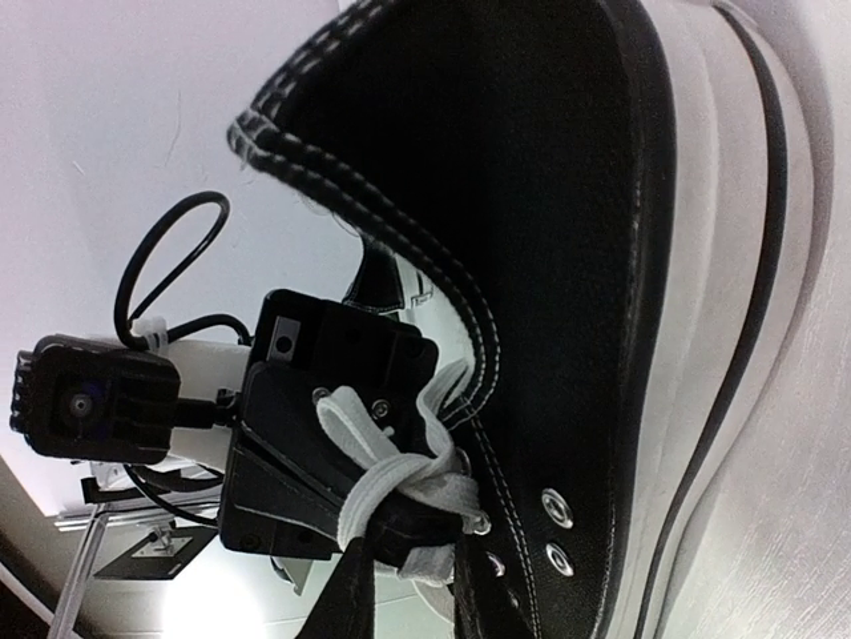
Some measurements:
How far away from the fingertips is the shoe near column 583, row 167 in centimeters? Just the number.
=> 8.4
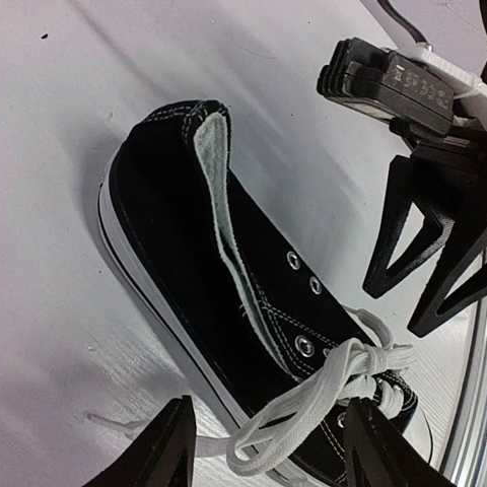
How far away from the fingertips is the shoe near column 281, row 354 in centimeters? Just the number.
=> 3.7
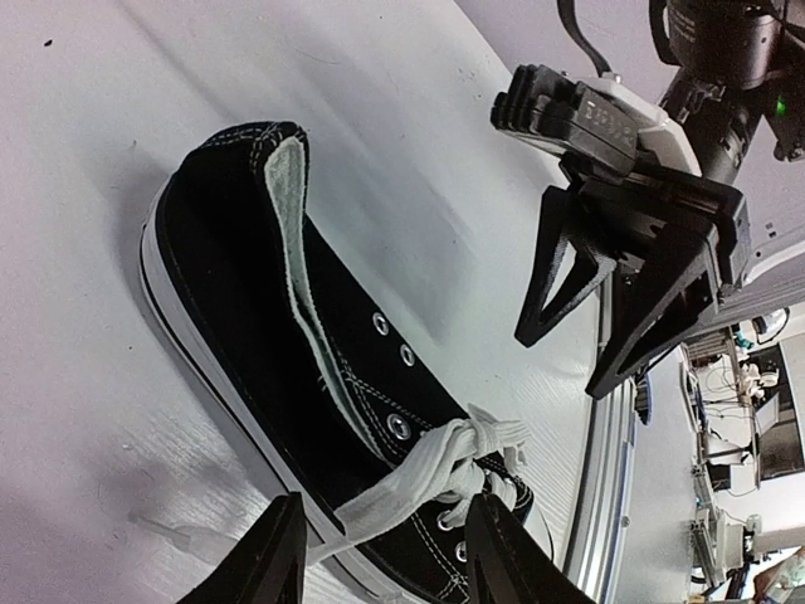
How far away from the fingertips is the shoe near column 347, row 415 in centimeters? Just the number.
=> 3.8
